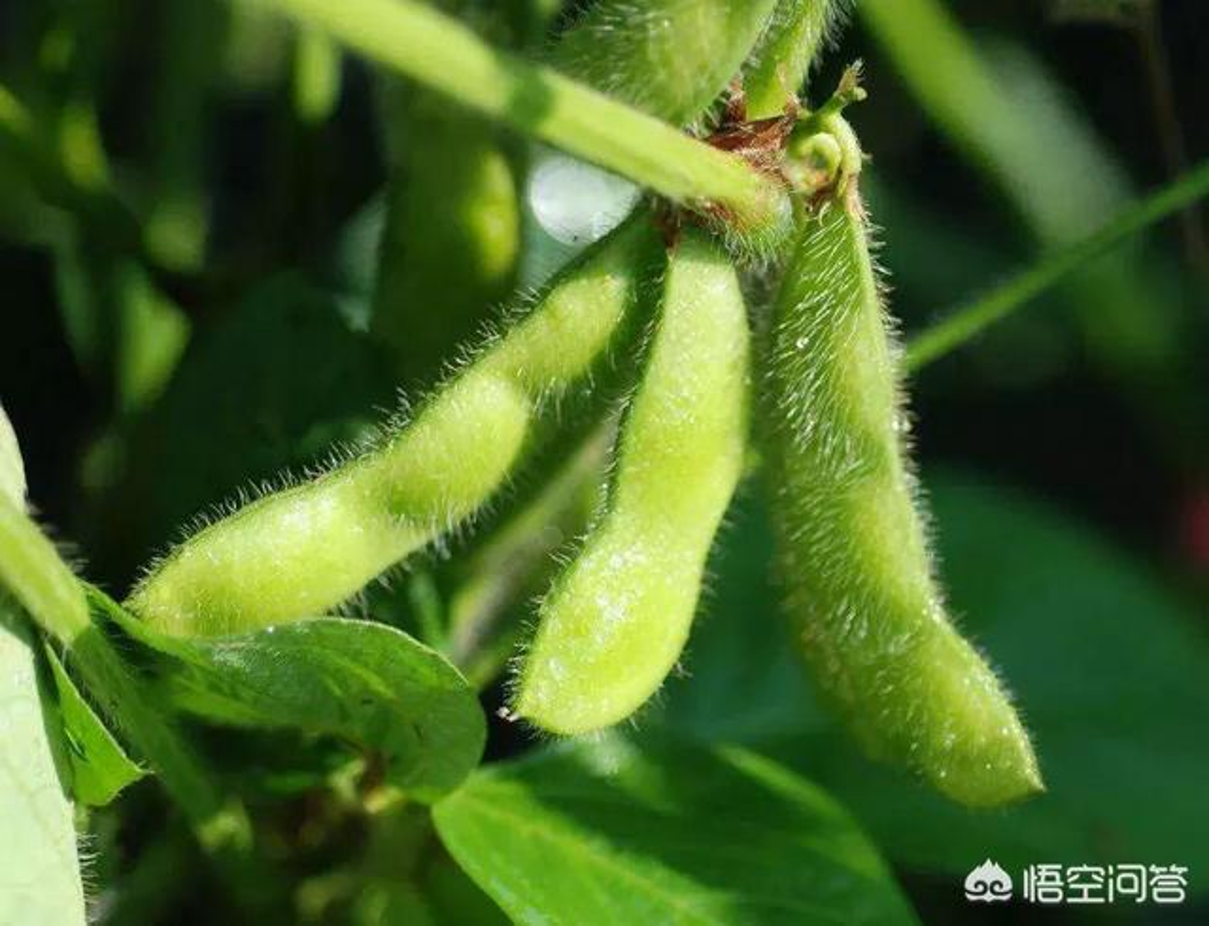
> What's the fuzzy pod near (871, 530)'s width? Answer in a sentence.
It's about 0.5 inches across.
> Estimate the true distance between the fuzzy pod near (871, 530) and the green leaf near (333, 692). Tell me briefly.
Roughly 1.8 inches.
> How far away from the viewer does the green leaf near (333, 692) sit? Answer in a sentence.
Its depth is about 9.8 inches.
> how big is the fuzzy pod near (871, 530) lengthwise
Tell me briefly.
Maybe 2.0 inches.
